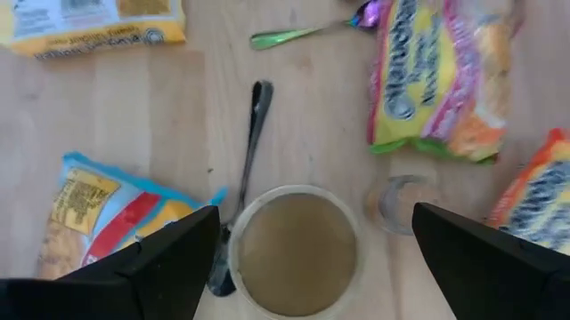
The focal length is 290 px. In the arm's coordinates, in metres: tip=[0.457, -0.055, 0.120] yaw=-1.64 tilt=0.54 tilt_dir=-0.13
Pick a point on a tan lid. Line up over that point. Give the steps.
Tan lid: pixel (297, 249)
Going straight down, the gripper lands at: (309, 214)
Gap right in the image ≈ -0.006 m
Gap up in the image ≈ -0.015 m
Image right, in the arm's axes = (cos(yaw), sin(yaw)) = (cos(-1.64), sin(-1.64)) = (-0.069, -0.998)
Image up, in the arm's axes = (-sin(yaw), cos(yaw)) = (0.998, -0.069)
Move = gap right × image right + gap up × image up = -0.006 × (-0.069, -0.998) + (-0.015) × (0.998, -0.069) = (-0.015, 0.007) m
New position = tip + move = (0.457, -0.055) + (-0.015, 0.007) = (0.442, -0.048) m
Distance to move = √((-0.015)² + 0.007²) = 0.017 m
Lined up to begin with (within 0.02 m)? 0.017 < 0.02, so yes
